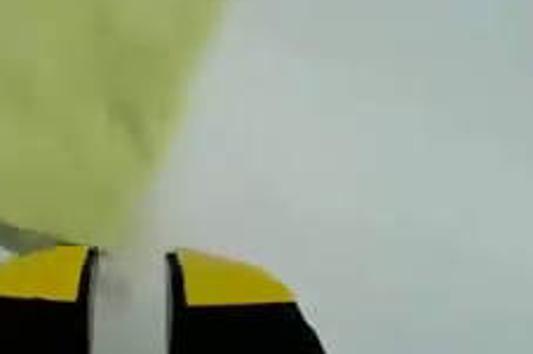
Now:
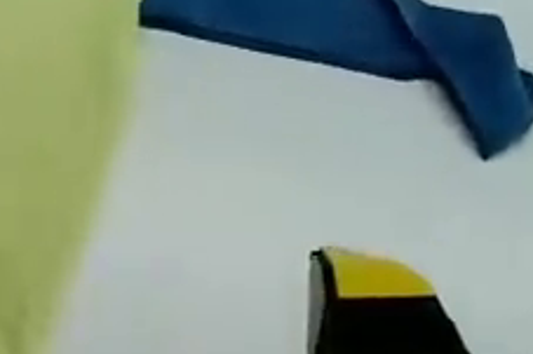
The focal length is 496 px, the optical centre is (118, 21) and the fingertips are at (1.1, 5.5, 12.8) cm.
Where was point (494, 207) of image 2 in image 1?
out of view
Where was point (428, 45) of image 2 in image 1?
out of view
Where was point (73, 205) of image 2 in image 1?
out of view
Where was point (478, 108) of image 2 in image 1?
out of view
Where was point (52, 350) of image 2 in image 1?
[176, 128]
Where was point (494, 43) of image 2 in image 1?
out of view
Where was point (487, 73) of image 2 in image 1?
out of view
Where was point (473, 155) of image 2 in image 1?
out of view
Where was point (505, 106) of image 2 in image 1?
out of view
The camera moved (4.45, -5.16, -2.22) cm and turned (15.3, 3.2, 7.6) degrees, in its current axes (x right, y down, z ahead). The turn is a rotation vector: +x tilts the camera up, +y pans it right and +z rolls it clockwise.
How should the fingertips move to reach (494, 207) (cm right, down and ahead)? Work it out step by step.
Same point in image 1: out of view, so can't triangulate
Estimated depth: about 18.6 cm
Right of the camera: about 19.2 cm
Down from the camera: about 9.5 cm
Offset = (right, down, depth) - fingertips = (19.2, 9.5, 18.6) - (1.1, 5.5, 12.8) = (18.1, 4.0, 5.8) cm
Between the fingers? no
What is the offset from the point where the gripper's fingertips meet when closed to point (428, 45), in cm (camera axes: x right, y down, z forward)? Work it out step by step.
Same point in image 1: out of view, so can't triangulate
Estimated depth: about 25.9 cm
Right of the camera: about 18.9 cm
Down from the camera: about 1.5 cm
Offset = (right, down, depth) - fingertips = (18.9, 1.5, 25.9) - (1.1, 5.5, 12.8) = (17.8, -4.0, 13.1) cm
Between the fingers? no
